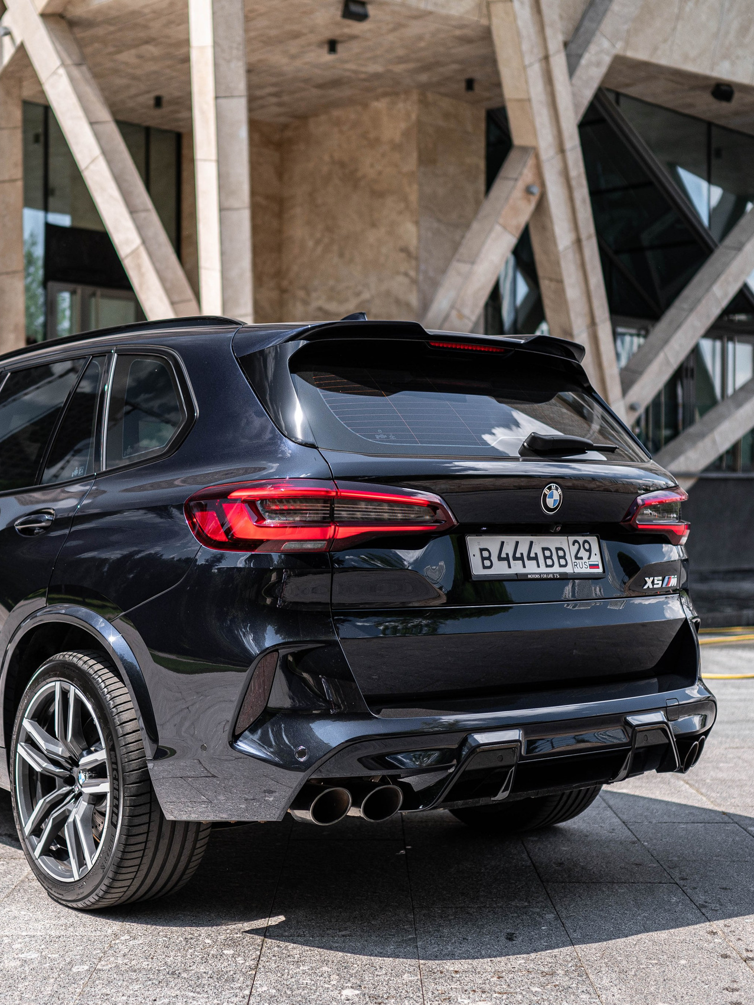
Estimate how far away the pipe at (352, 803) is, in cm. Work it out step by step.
Opposite edges: (291, 806), (402, 803)
Actual size: about 28.2 cm
Size in pixels = sqrt((402 - 291)^2 + (806 - 803)^2) = 111 px
Focal length: about 1470 px
Depth = focal length * actual size / size in pixels = 1470 * 28.2 / 111 = 373.5 cm
